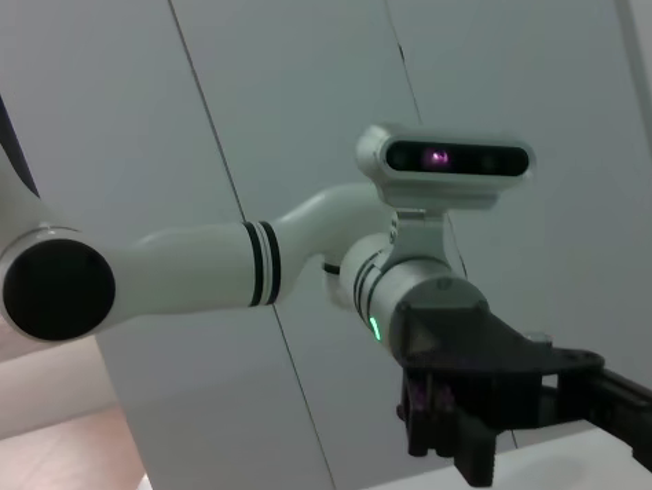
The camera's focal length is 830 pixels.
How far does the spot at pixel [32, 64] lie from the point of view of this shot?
156 centimetres
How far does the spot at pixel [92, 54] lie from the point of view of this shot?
154 centimetres
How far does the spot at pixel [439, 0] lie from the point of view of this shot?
142 centimetres
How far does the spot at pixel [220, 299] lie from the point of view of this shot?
63 centimetres
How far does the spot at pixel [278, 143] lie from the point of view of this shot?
152 centimetres
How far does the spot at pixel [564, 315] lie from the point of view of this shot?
150 centimetres
